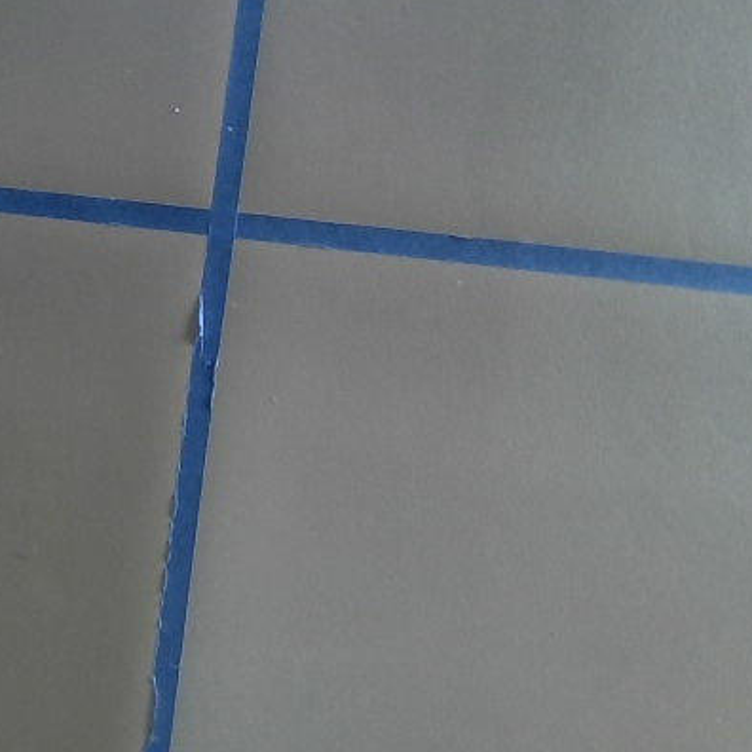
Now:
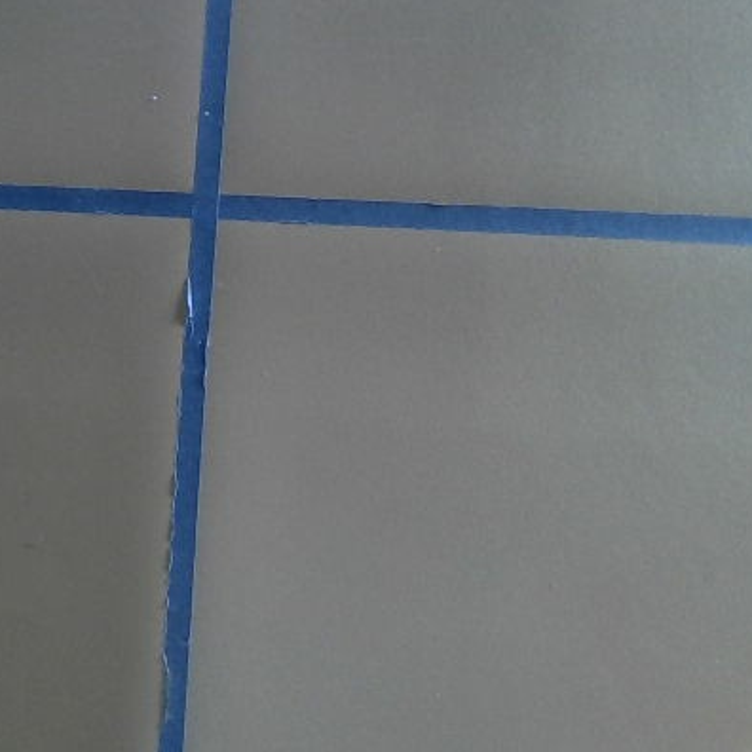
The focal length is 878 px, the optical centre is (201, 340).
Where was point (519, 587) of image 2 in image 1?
[520, 633]
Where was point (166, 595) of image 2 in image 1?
[159, 617]
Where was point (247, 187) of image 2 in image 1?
[267, 206]
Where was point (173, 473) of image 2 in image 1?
[174, 494]
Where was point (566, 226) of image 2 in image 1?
[593, 268]
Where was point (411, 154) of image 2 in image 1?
[437, 183]
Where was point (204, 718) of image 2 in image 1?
[190, 744]
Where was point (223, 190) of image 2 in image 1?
[241, 209]
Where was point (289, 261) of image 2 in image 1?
[305, 285]
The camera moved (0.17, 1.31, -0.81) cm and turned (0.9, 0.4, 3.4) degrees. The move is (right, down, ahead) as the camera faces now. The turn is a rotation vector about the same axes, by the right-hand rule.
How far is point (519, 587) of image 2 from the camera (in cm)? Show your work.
In image 1: (520, 633)
Lens distortion: small
With the camera's turn undone = (520, 633) rotated by (-0.9, -0.4, -3.4) degrees = (532, 628)
Shift in y = 628 - 587 = 41 px
Pixels from centre = 628 - 340 = 288 px
Depth = (focal length · move down - pixels from centre · move ahead) / shift = (878 · 1.31 - 288 · (-0.81)) / 41 = (1150.18 - (-233.28)) / 41 = 1383.46 / 41 = 33.7 cm
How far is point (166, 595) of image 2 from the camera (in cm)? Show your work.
In image 1: (159, 617)
Lens distortion: small
With the camera's turn undone = (159, 617) rotated by (-0.9, -0.4, -3.4) degrees = (170, 635)
Shift in y = 635 - 595 = 40 px
Pixels from centre = 635 - 340 = 295 px
Depth = (focal length · move down - pixels from centre · move ahead) / shift = (878 · 1.31 - 295 · (-0.81)) / 40 = (1150.18 - (-238.95)) / 40 = 1389.13 / 40 = 34.7 cm
